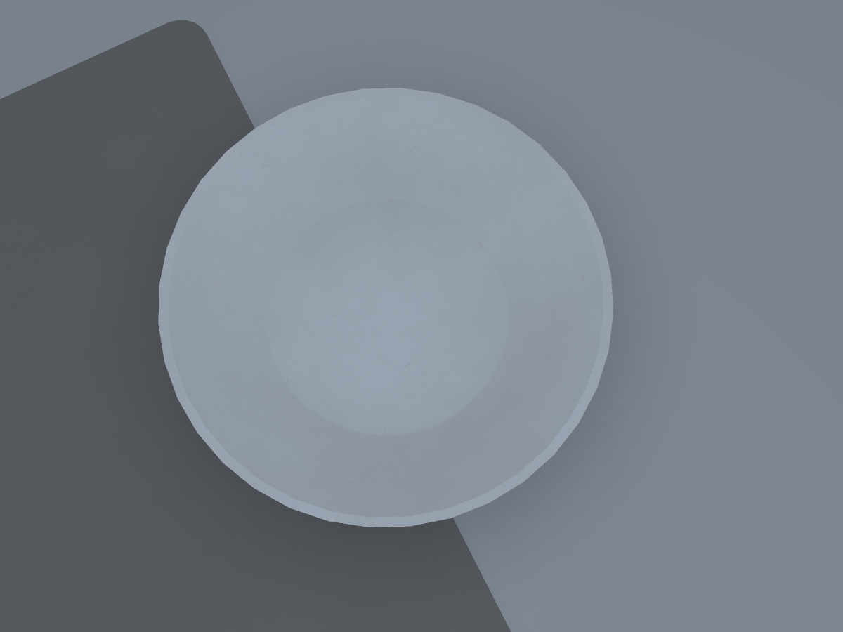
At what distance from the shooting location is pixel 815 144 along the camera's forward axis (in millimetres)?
481

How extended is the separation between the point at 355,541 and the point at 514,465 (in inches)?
2.26

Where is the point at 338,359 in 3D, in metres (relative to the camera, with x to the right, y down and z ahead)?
(-0.026, 0.014, 0.459)

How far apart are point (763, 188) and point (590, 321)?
0.082 m

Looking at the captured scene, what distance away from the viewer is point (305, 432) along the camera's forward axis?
1.473ft

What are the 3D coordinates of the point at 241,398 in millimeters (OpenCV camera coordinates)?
(-56, 26, 447)

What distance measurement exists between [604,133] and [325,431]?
0.138 metres

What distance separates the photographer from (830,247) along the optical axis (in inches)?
18.60

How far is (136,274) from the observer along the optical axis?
47.1 centimetres

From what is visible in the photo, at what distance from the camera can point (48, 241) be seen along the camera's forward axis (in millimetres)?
474

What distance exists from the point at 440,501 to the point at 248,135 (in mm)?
132

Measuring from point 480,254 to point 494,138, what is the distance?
38 mm

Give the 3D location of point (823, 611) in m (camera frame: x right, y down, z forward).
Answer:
(0.124, 0.091, 0.443)

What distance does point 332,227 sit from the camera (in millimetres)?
470

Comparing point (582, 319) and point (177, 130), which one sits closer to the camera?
point (582, 319)

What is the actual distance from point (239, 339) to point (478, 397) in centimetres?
7.8

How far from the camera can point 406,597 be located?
444 millimetres

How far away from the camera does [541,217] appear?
458mm

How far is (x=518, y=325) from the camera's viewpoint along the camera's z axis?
18.11 inches
